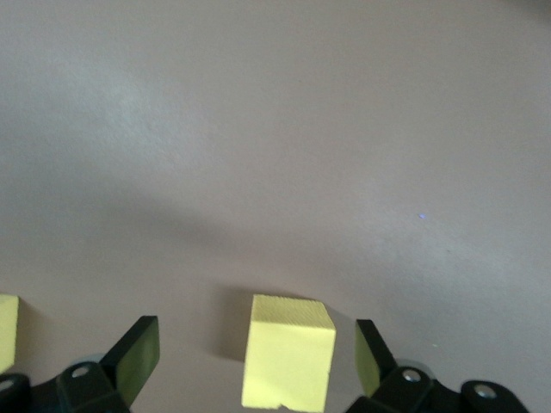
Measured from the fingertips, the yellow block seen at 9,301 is 0.235 metres away.
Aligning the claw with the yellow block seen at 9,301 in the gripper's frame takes 0.210 metres to the left and 0.022 metres down.
